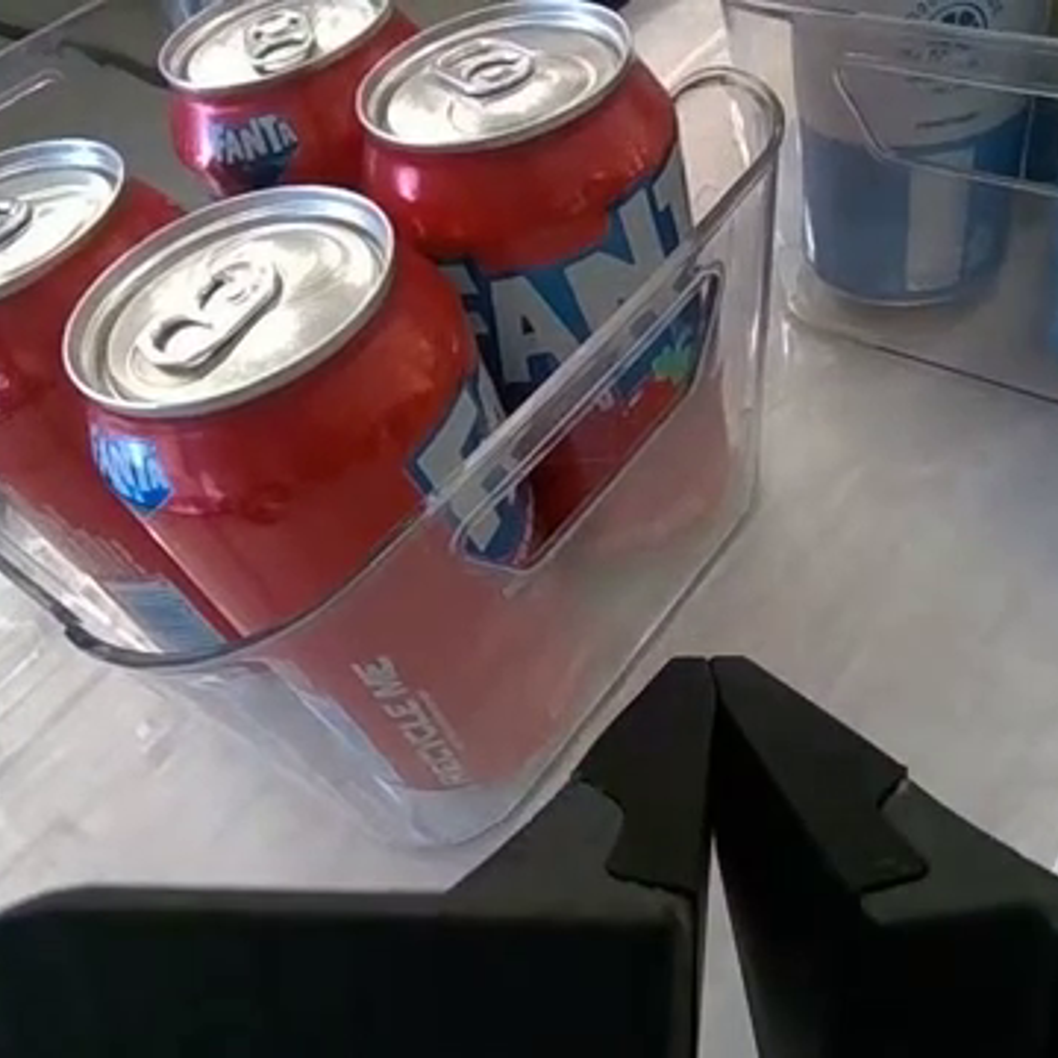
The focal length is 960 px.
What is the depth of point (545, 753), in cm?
22.3
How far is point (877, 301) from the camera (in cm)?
28.1
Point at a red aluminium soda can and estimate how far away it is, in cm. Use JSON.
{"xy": [268, 354], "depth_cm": 13.6}
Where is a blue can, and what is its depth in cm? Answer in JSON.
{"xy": [903, 136], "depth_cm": 23.6}
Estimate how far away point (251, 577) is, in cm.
15.1
